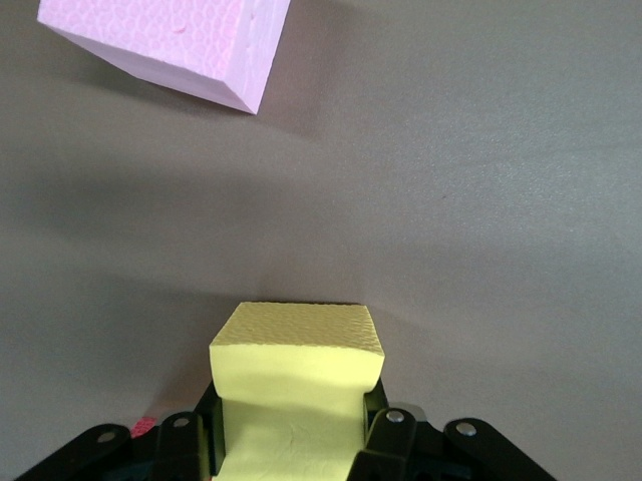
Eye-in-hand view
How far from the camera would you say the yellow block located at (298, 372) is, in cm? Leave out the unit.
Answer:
12.1
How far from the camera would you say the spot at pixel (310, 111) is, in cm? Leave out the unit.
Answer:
17.9
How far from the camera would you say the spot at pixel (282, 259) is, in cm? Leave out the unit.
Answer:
18.8
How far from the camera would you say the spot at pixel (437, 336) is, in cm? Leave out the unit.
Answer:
19.4
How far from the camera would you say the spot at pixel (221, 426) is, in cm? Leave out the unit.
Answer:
12.8
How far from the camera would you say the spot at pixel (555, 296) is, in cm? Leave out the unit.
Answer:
19.0
